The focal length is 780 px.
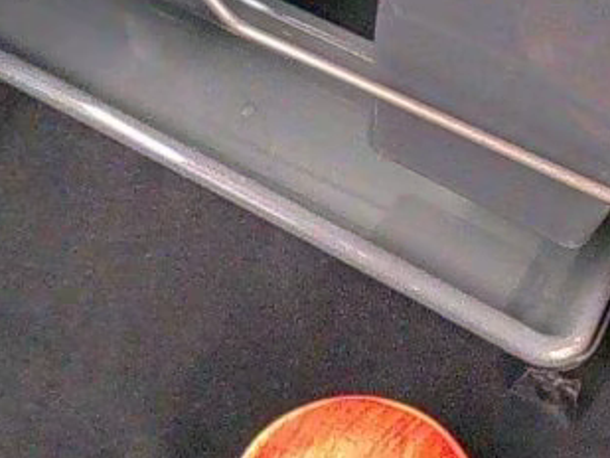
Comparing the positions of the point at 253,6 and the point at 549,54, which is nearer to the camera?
the point at 549,54

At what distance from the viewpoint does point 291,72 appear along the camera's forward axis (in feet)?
0.83

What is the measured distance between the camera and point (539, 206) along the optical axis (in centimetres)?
17.8

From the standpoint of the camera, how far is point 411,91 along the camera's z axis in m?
0.17

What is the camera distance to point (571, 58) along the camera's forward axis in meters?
0.14

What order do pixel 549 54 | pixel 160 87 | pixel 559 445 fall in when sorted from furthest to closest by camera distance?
pixel 160 87 → pixel 559 445 → pixel 549 54

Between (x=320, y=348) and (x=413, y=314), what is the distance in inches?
1.13

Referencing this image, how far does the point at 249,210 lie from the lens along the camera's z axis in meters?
0.23

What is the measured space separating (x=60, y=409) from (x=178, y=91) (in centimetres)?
10.4

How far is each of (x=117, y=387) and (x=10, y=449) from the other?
3.2 centimetres

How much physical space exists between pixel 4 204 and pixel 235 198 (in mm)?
74

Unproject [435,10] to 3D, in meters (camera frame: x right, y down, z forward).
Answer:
(0.024, -0.040, 0.144)

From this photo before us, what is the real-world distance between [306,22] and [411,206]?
74 millimetres

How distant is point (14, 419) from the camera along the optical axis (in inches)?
8.40

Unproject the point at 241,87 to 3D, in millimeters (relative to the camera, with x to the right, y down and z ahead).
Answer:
(-20, -45, 250)

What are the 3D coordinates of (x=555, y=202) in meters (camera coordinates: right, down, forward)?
(0.056, -0.006, 0.172)

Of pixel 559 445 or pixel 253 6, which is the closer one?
pixel 559 445

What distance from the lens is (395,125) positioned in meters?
0.18

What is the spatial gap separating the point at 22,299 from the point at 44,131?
0.184 ft

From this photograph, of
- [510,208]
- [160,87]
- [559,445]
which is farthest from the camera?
[160,87]

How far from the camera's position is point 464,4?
138 mm

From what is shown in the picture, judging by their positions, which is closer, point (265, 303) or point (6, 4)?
point (265, 303)

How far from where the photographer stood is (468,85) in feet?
0.51
